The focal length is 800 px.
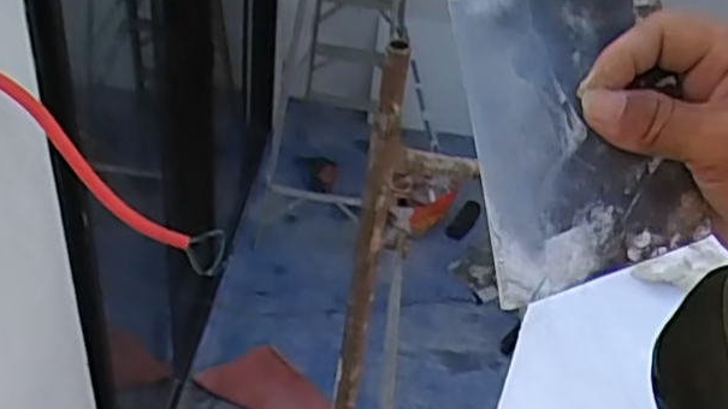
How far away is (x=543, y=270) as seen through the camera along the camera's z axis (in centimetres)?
34.6

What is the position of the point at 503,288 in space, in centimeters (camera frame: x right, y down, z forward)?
(6.1, 3.7, 34.9)

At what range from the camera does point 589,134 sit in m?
0.353

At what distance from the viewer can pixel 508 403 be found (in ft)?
2.640

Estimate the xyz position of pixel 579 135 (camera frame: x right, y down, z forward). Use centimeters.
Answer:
(9.6, -3.1, 35.4)

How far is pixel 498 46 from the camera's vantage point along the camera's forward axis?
1.192ft

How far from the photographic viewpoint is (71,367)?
1.806 meters

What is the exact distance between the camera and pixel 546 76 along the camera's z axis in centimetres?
36.3

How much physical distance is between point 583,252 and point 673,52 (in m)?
0.094

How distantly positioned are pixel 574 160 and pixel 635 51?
0.053m

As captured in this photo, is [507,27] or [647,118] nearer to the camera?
[647,118]

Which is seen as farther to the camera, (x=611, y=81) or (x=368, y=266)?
(x=368, y=266)

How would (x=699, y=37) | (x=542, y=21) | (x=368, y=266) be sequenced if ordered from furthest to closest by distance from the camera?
(x=368, y=266) → (x=542, y=21) → (x=699, y=37)

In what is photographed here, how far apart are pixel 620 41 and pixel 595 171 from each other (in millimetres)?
57

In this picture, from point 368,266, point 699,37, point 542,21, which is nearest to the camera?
point 699,37

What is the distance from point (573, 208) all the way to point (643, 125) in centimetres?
4.6

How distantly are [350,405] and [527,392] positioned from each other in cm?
89.0

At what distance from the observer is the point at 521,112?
14.22 inches

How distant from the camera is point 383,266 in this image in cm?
140.5

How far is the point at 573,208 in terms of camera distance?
13.78 inches

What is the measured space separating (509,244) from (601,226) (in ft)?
0.134

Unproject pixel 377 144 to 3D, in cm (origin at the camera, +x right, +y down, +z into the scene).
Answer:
(2.1, -9.1, 123.1)
